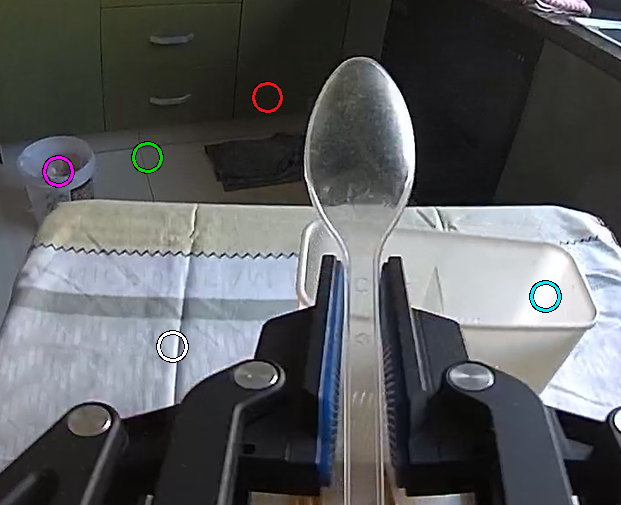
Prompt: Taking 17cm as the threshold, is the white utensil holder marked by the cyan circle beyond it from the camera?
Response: Yep

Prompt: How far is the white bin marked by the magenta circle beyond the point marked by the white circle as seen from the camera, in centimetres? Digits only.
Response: 109

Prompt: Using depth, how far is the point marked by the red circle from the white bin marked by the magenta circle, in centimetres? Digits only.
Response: 81

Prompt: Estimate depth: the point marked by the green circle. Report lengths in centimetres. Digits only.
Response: 180

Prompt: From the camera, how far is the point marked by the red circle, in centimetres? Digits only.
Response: 188

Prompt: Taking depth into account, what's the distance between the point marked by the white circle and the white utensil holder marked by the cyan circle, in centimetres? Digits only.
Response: 26

